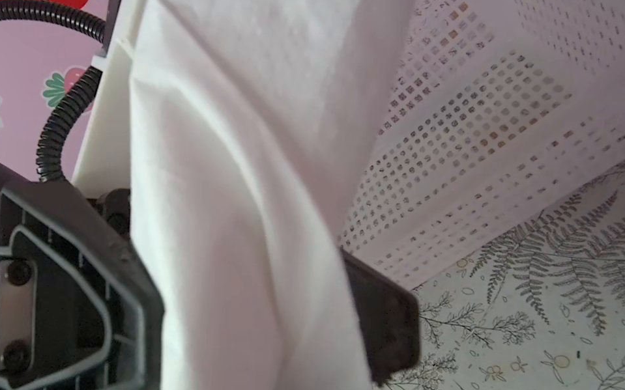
1. Compute the norm of the vector from the surface at 421,150 to the surface at 515,191. [cm] Format: JSON
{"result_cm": 18}
2. Compute the norm of the vector from the surface at 589,109 to the surface at 239,32. [cm] Format: JSON
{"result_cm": 32}
3. Compute the norm of the vector from the surface at 475,118 to the surface at 2,351. [cm] Format: JSON
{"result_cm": 50}
4. Depth reading at the surface at 515,191? [cm] Format: JSON
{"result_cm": 38}
5. Say whether the surface at 231,114 sits closer to the lens than the surface at 421,150 does. Format: JSON
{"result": true}
6. Is the surface at 2,351 nearer to the camera than the surface at 589,109, or the other way round? Format: JSON
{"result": "surface at 2,351"}
7. Which of the two, the surface at 475,118 or the surface at 239,32, is further from the camera? Format: JSON
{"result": "surface at 475,118"}
